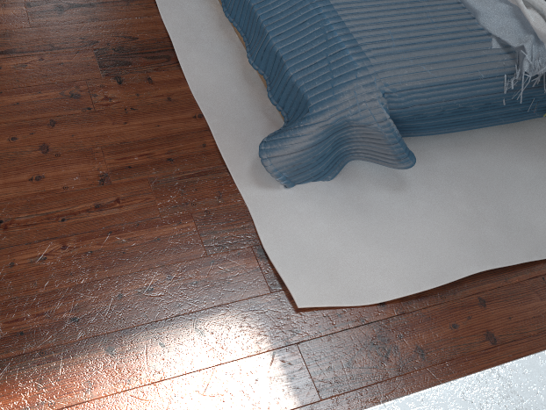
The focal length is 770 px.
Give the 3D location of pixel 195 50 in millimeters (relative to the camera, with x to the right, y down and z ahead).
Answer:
(-248, -484, 2408)

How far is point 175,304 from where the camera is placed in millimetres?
1867

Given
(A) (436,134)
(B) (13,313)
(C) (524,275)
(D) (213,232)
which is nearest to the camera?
(B) (13,313)

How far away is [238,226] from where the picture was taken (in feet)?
6.70

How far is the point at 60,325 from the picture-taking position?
1774 mm

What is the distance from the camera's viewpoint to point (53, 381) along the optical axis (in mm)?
1698

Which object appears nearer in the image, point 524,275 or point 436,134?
point 524,275

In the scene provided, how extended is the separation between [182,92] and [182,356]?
831 millimetres

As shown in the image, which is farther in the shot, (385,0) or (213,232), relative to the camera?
(385,0)

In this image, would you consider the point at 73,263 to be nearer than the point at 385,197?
Yes

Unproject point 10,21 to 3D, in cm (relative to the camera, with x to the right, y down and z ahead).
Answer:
(-83, -57, 235)

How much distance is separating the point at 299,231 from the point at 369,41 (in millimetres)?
571

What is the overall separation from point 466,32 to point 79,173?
120 centimetres

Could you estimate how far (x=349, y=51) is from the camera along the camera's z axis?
2.12 meters

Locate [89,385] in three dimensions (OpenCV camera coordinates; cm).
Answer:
(-38, 36, 171)

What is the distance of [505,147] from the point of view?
242 centimetres

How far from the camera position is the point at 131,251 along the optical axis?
1.93 m

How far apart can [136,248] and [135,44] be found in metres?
0.77

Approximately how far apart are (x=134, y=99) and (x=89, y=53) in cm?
24

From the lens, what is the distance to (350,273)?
6.59 feet

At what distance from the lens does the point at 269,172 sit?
2100mm

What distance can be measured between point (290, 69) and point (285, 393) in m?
0.85

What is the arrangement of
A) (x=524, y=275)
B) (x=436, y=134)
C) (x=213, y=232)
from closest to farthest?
(x=213, y=232) → (x=524, y=275) → (x=436, y=134)
